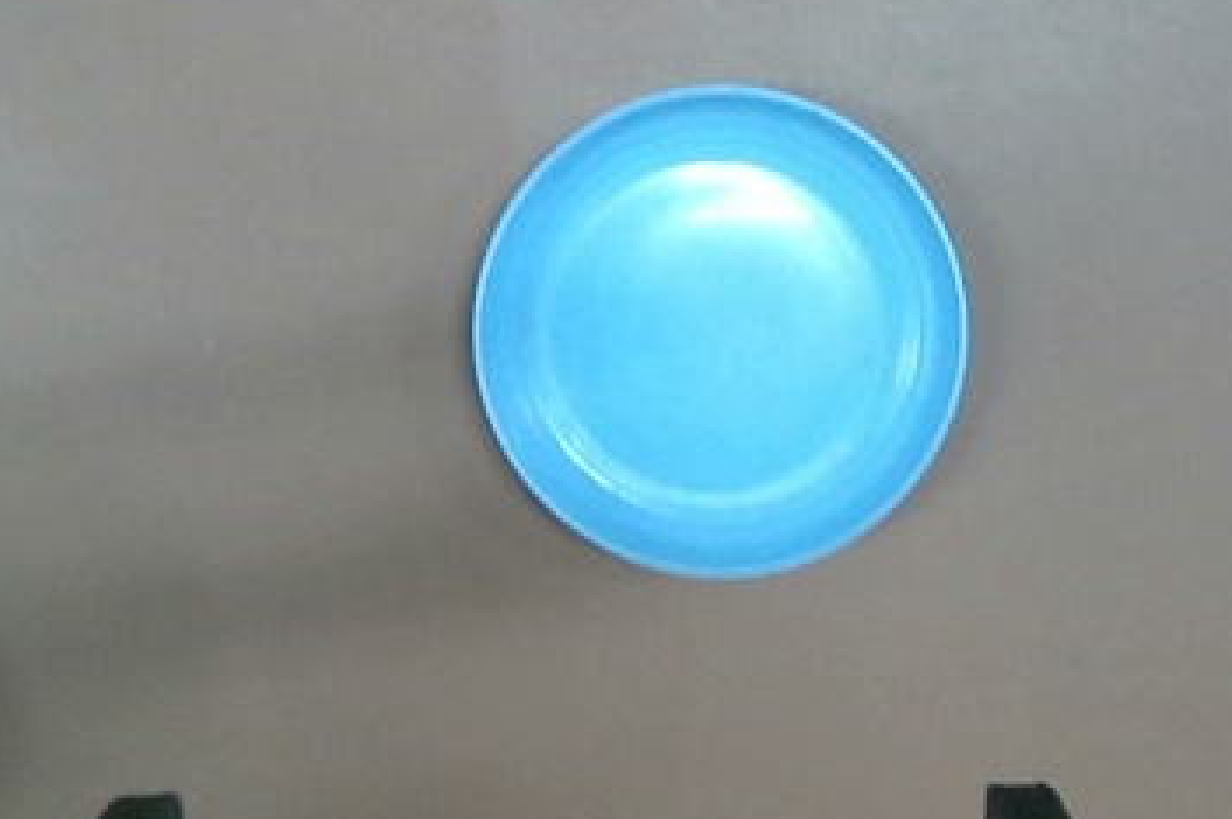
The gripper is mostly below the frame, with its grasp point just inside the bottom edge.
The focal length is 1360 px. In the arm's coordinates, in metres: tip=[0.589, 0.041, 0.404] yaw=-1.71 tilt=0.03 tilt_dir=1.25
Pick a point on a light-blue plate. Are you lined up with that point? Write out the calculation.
Light-blue plate: pixel (719, 302)
Where the gripper would land: (673, 356)
Gap right in the picture: about 0.019 m
Gap up in the picture: about 0.021 m
Picture right, in the arm's axes = (cos(yaw), sin(yaw)) = (cos(-1.71), sin(-1.71)) = (-0.139, -0.990)
Picture up, in the arm's axes = (-sin(yaw), cos(yaw)) = (0.990, -0.139)
Move = gap right * picture right + gap up * picture up = 0.019 * (-0.139, -0.990) + 0.021 * (0.990, -0.139) = (0.018, -0.022) m
Target = tip + move = (0.589, 0.041) + (0.018, -0.022) = (0.607, 0.019) m
Distance to move = sqrt(0.018^2 + (-0.022)^2) = 0.028 m
Lined up (within 0.02 m)? 0.028 >= 0.02, so no
